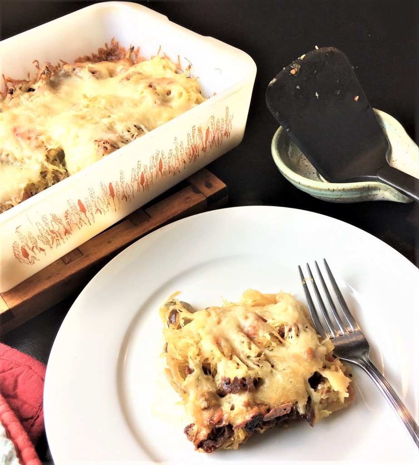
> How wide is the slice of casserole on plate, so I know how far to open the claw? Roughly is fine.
10 centimetres.
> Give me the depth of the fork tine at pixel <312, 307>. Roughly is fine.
42 centimetres.
